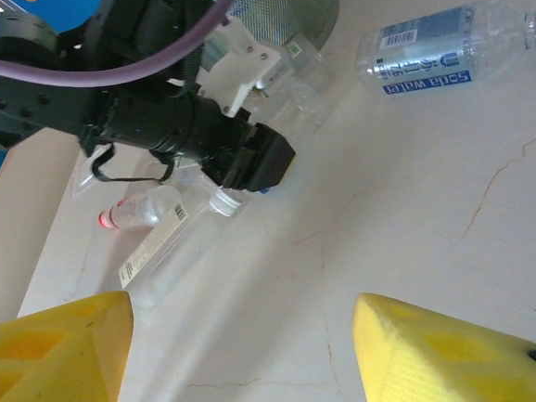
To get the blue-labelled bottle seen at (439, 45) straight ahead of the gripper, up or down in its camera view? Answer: The answer is up.
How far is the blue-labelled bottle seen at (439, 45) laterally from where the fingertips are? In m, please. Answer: Roughly 0.169 m to the right for the blue-labelled bottle seen at (439, 45).
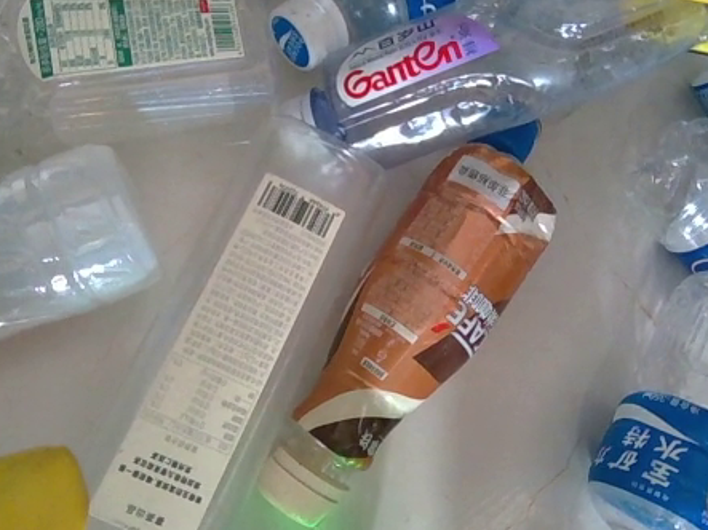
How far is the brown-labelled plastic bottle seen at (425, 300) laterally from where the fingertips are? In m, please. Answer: Roughly 0.013 m to the right for the brown-labelled plastic bottle seen at (425, 300).
